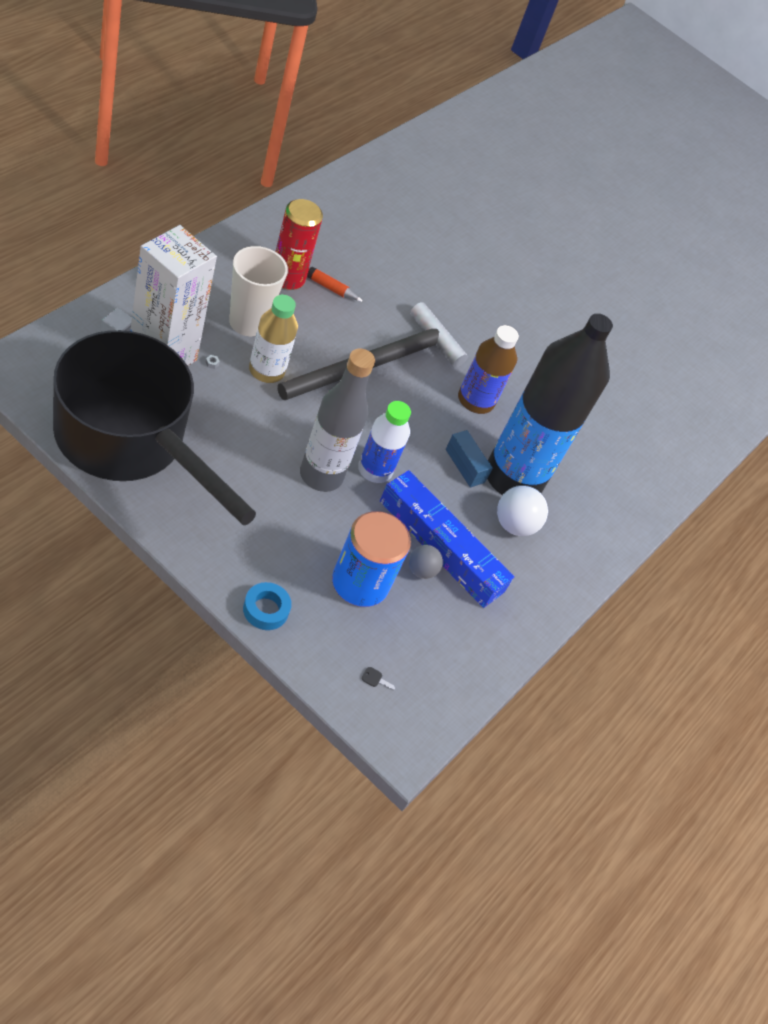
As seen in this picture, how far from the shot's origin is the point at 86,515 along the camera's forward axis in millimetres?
2279

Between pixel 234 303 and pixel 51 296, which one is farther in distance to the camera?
pixel 51 296

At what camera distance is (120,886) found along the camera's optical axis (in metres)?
1.916

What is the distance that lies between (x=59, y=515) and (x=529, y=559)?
100.2 centimetres

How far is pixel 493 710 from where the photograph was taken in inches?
59.09

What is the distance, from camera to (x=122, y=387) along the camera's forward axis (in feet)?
5.365

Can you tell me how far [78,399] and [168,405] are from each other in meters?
0.115

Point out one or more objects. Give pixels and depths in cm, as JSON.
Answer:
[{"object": "ball", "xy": [425, 561], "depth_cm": 155.3}, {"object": "block", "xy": [468, 458], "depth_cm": 167.2}]

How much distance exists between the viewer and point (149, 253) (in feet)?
4.975

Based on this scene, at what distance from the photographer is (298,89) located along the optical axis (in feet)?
10.327

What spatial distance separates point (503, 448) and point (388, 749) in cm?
44.6

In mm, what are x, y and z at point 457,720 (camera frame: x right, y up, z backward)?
(88, -249, -1481)

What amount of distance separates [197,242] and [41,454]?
1.083 ft

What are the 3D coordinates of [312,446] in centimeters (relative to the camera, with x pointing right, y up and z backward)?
(-9.1, 8.3, -157.3)

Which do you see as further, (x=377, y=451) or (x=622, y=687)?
(x=622, y=687)

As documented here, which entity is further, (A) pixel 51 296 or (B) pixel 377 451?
(A) pixel 51 296

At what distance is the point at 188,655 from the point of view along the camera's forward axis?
2.169m

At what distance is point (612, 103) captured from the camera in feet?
7.546
